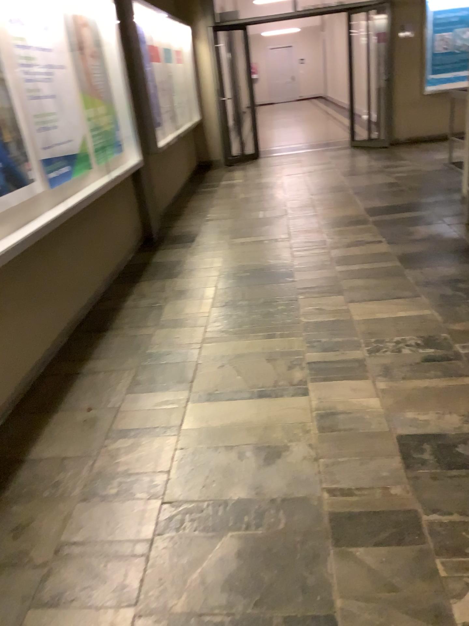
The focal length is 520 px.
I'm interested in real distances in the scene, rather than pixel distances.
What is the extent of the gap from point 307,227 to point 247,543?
3616 mm

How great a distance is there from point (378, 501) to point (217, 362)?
1235 mm

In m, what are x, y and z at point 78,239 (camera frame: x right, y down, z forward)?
(-1.03, -0.44, 3.44)

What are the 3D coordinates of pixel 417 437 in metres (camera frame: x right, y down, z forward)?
(0.73, 0.52, 2.05)

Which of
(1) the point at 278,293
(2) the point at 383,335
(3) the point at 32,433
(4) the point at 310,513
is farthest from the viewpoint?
(1) the point at 278,293

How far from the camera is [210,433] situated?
88.2 inches

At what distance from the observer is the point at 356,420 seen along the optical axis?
2.20m

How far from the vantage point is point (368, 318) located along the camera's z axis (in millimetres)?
3072

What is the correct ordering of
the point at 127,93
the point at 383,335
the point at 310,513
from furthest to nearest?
1. the point at 127,93
2. the point at 383,335
3. the point at 310,513

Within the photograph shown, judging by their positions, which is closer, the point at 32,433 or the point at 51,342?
the point at 32,433

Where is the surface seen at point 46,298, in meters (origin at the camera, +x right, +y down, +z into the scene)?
(-1.07, -0.04, 2.97)

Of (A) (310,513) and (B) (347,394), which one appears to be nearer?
(A) (310,513)

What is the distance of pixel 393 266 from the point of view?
3.79 meters

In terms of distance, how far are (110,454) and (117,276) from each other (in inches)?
89.1

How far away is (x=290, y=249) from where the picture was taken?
14.4 ft

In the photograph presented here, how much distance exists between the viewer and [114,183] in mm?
4070

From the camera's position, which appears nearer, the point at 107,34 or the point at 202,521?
the point at 202,521

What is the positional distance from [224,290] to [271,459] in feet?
6.06

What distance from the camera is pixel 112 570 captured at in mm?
1649

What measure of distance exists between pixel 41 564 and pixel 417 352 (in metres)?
1.94

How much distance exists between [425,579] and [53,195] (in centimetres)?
269

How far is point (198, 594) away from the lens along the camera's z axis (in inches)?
60.5

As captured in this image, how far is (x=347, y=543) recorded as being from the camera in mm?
1638
